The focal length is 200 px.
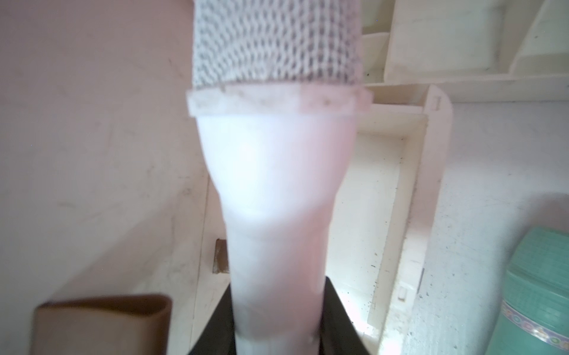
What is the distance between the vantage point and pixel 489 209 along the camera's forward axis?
17.7 cm

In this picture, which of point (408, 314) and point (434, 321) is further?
point (434, 321)

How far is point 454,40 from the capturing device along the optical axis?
0.556ft

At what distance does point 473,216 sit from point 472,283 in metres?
0.06

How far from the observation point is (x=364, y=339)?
0.697ft

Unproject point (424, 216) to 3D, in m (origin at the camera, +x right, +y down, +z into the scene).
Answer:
(0.100, 0.024, 0.134)

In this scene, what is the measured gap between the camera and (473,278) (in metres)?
0.18

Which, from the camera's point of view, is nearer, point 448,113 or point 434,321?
point 448,113

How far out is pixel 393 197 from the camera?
0.21 m

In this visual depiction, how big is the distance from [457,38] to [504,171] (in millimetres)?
115

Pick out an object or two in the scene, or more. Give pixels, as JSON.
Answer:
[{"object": "white microphone", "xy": [277, 200]}]

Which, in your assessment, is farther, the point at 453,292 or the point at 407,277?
the point at 453,292

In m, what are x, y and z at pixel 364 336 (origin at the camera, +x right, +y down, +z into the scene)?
(0.095, 0.158, 0.212)

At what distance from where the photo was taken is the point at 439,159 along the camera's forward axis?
13.1 cm

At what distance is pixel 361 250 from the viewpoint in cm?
21.7

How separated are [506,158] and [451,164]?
1.48 inches

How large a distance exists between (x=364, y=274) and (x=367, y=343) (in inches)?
2.57

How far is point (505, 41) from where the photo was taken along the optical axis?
151 millimetres
